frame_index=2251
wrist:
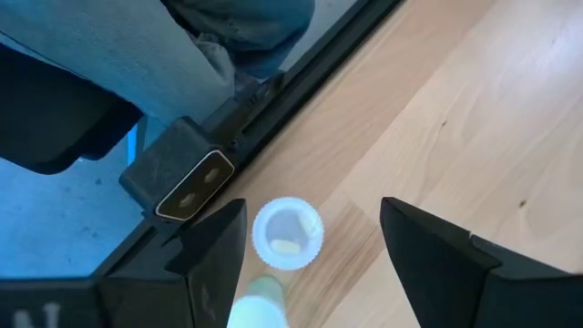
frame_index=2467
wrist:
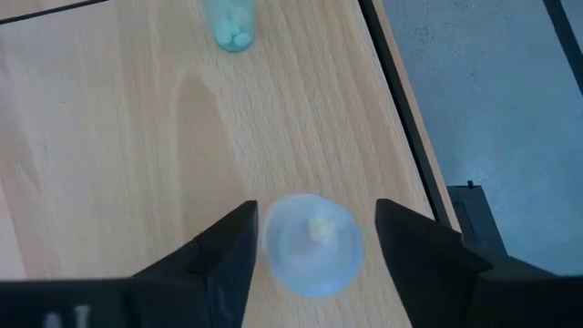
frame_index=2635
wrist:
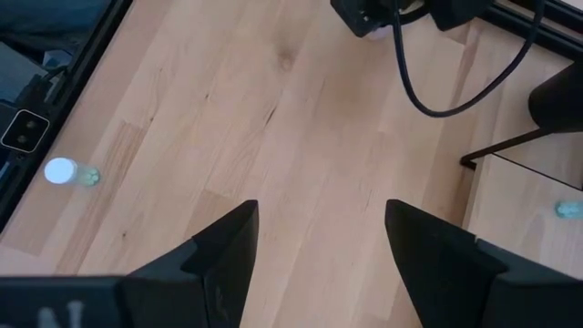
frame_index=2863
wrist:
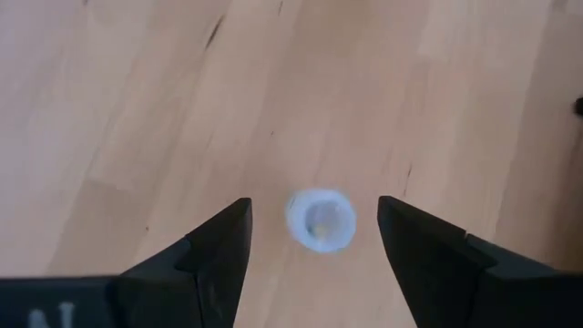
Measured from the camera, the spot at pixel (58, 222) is 19.2 centimeters away.
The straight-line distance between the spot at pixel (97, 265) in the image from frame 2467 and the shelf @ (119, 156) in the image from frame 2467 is 5.5 centimeters.
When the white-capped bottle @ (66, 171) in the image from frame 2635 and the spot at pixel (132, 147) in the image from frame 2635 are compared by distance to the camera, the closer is the white-capped bottle @ (66, 171) in the image from frame 2635.
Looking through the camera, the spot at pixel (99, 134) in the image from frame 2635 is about 37.0 centimeters away.
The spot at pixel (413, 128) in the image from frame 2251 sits 20.1 centimeters from the camera.
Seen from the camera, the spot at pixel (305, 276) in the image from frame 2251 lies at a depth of 18.4 centimeters.
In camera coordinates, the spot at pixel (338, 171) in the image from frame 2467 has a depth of 15.8 centimeters.
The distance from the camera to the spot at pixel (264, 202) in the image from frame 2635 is 38.4 centimeters.
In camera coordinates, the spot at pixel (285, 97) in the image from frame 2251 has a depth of 20.6 centimeters.
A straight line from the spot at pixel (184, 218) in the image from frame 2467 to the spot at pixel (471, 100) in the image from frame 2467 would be 109.6 centimeters long.
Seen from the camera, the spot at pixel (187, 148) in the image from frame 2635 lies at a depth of 38.2 centimeters.
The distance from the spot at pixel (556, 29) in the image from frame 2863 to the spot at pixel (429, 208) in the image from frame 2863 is 18.2 centimeters.
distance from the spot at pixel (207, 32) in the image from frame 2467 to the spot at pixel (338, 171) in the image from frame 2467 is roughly 10.4 centimeters
